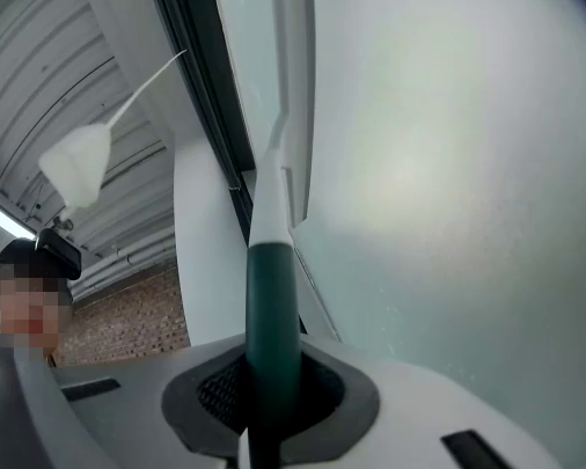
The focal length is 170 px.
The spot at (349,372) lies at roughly 61 millimeters from the camera.
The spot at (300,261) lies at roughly 397 millimeters from the camera.
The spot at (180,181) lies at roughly 693 millimeters from the camera.
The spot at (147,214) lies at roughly 1535 millimeters from the camera.
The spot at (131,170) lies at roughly 1127 millimeters from the camera.
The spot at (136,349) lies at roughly 1205 millimeters from the camera.
